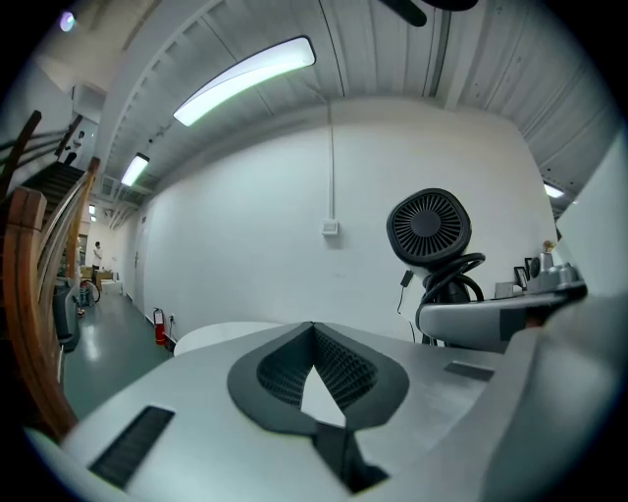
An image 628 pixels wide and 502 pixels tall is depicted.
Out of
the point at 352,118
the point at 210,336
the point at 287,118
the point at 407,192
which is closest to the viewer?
the point at 210,336

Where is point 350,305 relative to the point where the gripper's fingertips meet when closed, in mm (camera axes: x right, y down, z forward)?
(186, 244, 647)

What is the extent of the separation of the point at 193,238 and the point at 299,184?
3.812 ft

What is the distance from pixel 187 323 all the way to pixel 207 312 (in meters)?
0.416

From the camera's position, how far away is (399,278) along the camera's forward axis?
2.313 ft

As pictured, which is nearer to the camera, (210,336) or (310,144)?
(210,336)

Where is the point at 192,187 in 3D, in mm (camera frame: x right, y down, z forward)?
(-1415, -729, 1358)

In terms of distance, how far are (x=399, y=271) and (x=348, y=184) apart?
1.895ft

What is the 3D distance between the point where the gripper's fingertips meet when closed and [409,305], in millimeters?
469

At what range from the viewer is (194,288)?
1.126m

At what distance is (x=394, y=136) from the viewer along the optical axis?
0.798m

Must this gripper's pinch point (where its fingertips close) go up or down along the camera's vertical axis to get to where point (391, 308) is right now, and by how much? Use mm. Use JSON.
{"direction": "down", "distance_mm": 252}

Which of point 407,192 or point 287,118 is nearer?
point 407,192

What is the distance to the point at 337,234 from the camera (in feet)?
2.701

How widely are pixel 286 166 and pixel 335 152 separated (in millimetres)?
366

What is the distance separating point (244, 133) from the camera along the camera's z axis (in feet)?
4.012

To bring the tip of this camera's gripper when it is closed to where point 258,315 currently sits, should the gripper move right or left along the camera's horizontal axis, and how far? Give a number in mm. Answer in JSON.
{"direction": "left", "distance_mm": 382}

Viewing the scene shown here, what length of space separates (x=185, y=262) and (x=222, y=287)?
2.068ft

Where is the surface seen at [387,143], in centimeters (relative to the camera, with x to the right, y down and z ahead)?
(48.4, -71.7, 80.8)

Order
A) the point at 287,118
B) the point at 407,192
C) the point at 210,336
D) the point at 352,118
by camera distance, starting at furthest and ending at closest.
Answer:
the point at 287,118 → the point at 352,118 → the point at 407,192 → the point at 210,336

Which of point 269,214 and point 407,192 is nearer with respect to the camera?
point 407,192

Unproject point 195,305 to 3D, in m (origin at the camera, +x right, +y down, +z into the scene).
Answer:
(-1.097, 0.510, 1.104)

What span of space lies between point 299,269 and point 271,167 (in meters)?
0.815

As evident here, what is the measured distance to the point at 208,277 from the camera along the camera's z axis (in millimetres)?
1082

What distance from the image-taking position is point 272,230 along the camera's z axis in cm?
95.1

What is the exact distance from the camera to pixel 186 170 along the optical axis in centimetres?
149.7

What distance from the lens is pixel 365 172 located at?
0.825 meters
